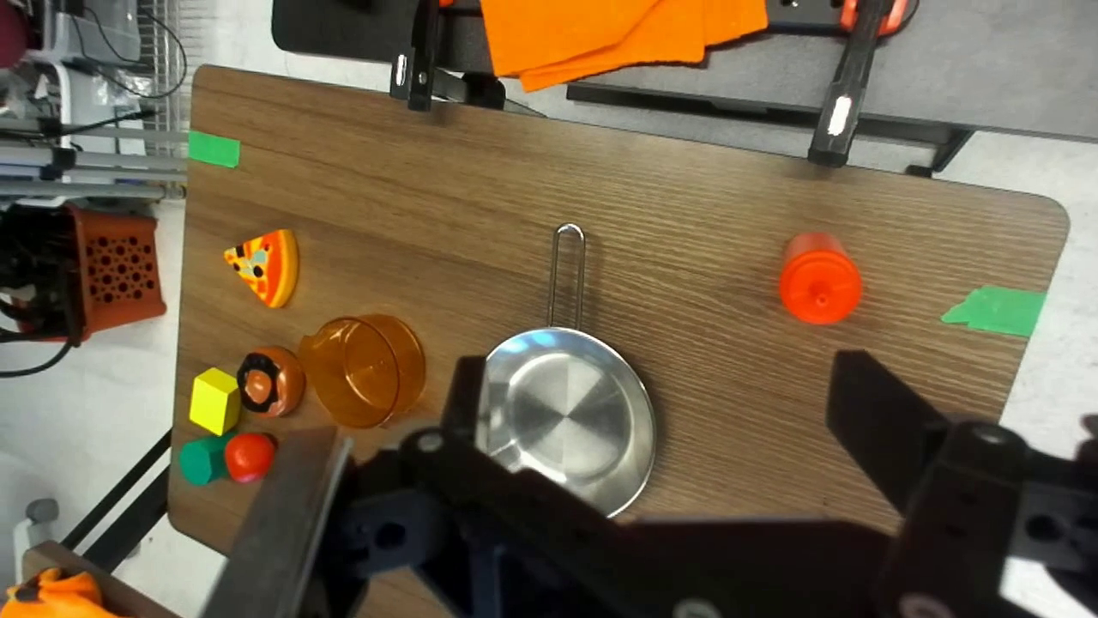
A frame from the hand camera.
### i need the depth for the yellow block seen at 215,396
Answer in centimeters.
54.4

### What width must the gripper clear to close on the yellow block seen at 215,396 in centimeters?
4.3

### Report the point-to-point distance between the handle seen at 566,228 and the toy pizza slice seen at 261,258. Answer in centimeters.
26.8

